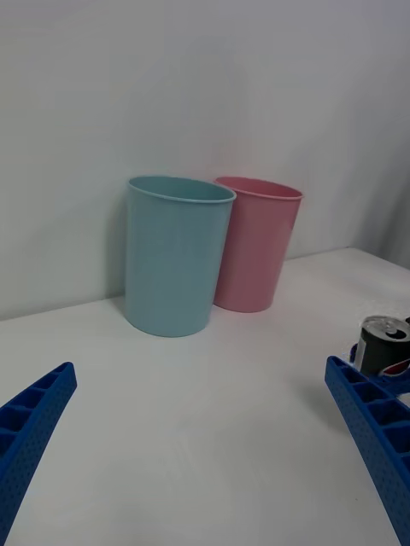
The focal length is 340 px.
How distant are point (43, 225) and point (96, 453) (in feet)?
1.083

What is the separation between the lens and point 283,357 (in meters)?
0.508

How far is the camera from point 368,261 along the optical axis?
3.165 feet

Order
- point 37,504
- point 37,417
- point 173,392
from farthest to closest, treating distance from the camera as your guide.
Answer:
point 173,392 → point 37,504 → point 37,417

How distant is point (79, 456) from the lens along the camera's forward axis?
32.0 cm

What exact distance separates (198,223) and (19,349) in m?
0.294

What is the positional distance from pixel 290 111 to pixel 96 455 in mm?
700

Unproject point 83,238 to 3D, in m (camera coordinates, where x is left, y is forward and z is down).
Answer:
(0.194, 0.540, -0.059)

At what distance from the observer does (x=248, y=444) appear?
0.359 metres

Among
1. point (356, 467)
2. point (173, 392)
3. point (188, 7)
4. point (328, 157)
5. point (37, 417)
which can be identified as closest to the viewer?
point (37, 417)

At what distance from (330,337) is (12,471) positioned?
0.555 metres

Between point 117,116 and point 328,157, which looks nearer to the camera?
point 117,116

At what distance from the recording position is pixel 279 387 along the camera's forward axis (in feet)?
1.456

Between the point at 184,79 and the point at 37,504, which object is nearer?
the point at 37,504

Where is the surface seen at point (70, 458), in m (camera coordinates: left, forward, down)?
(0.127, 0.317, 0.176)

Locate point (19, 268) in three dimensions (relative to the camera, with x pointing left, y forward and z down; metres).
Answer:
(0.275, 0.498, -0.010)

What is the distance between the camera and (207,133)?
598 millimetres

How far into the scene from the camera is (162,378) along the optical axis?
435mm

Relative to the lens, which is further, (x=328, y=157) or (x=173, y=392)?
(x=328, y=157)

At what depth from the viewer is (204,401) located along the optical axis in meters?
0.407

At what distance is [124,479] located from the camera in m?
0.307

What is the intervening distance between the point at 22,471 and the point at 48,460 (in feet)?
0.852

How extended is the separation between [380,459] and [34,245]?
0.515 m
